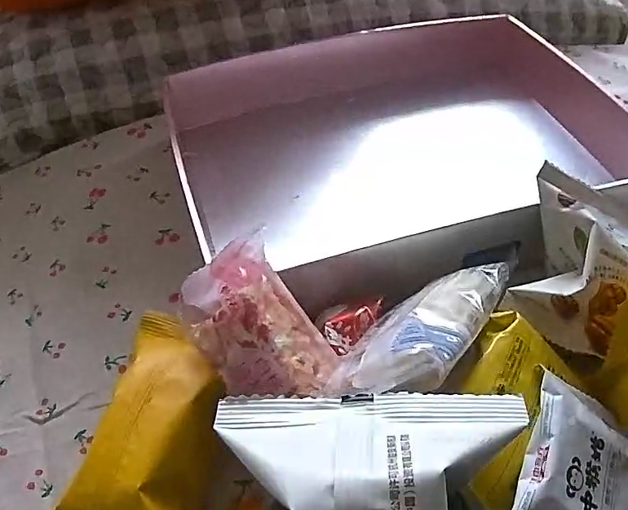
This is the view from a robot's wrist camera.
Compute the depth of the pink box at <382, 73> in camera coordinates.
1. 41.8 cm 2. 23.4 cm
1
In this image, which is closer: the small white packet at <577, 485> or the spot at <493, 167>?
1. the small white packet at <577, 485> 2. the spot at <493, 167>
1
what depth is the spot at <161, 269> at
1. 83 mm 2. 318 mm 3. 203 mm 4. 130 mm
2
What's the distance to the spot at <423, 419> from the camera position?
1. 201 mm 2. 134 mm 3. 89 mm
2
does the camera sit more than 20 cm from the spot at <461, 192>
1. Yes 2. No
1
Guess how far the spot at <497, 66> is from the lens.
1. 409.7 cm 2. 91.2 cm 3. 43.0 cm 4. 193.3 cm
3
